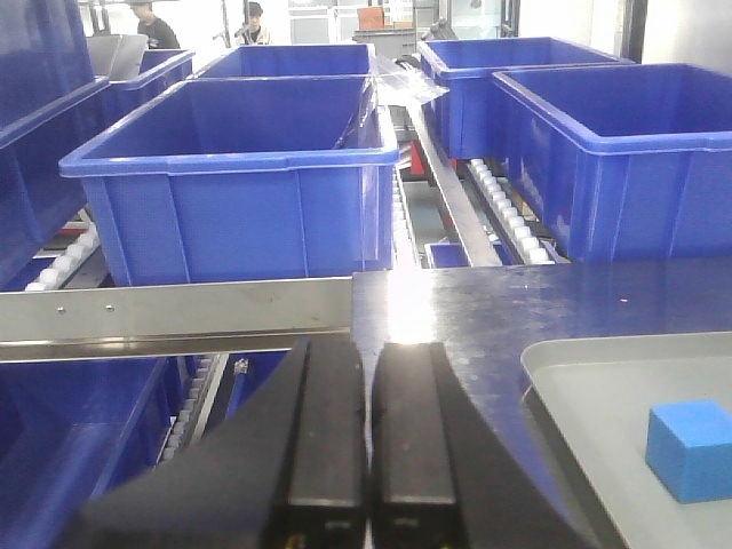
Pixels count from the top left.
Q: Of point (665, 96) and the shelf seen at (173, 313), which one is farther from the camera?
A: I think point (665, 96).
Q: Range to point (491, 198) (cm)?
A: I'd estimate 92.5 cm.
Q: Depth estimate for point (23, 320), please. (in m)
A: It's 0.664 m away.
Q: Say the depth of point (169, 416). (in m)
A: Its depth is about 1.237 m.
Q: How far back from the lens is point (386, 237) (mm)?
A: 649 mm from the camera.
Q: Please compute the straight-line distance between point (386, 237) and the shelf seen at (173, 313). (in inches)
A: That's roughly 10.3 in.
